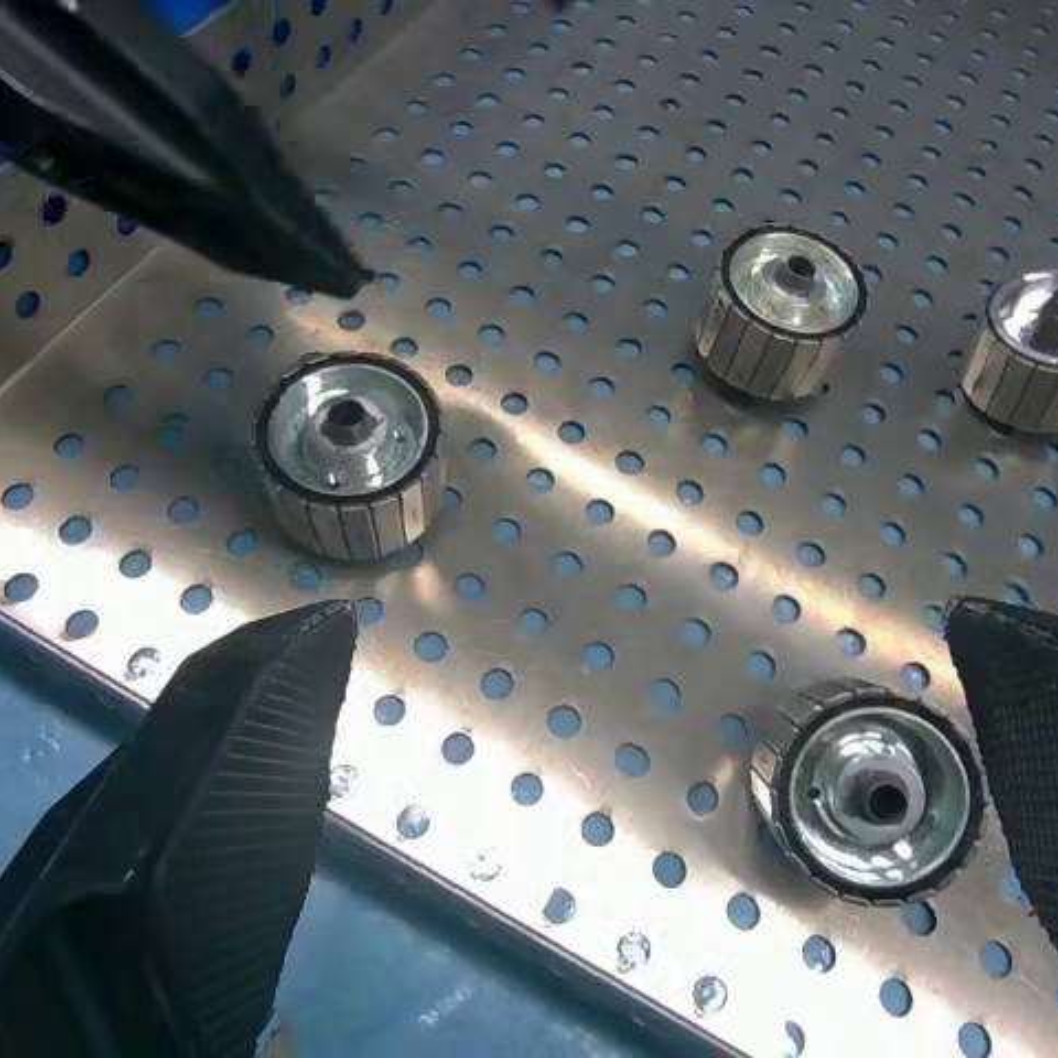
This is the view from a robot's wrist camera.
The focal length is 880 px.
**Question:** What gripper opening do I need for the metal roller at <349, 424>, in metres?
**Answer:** 0.035

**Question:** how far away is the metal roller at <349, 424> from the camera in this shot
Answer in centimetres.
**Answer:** 17.5

